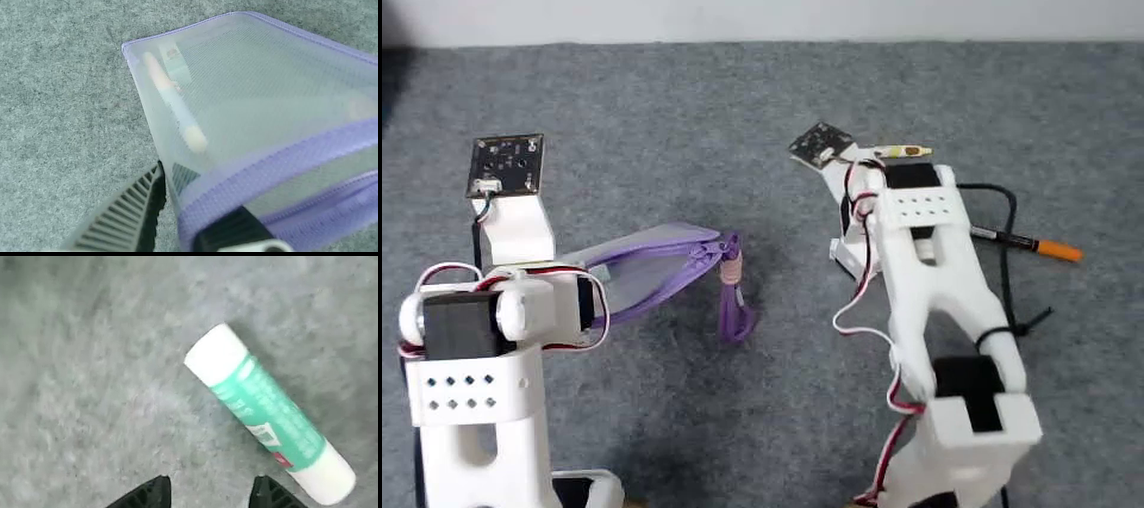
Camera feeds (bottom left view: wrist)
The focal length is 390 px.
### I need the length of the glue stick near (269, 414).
The estimate for the length of the glue stick near (269, 414) is 8.6 cm.

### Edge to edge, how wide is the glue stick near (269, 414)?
The width across the glue stick near (269, 414) works out to 2.0 cm.

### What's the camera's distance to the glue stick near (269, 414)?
The depth at the glue stick near (269, 414) is 14.5 cm.

